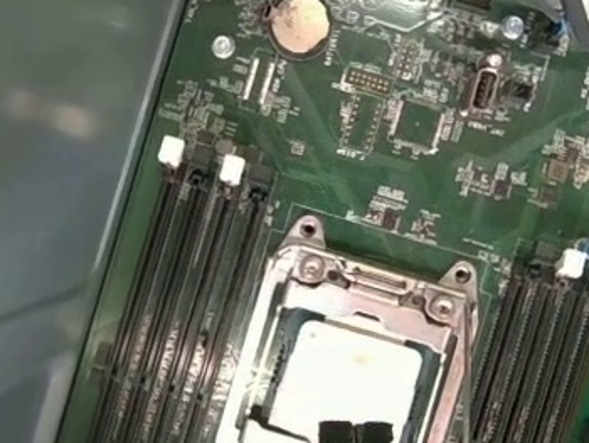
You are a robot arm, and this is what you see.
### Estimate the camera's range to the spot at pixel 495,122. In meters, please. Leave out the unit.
0.229

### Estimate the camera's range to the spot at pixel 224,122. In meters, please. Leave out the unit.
0.231

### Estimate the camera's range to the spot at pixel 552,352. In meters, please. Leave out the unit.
0.228

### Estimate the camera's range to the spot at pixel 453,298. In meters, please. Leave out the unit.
0.226

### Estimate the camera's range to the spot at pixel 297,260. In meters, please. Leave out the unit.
0.228

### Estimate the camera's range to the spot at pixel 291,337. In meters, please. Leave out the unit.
0.229

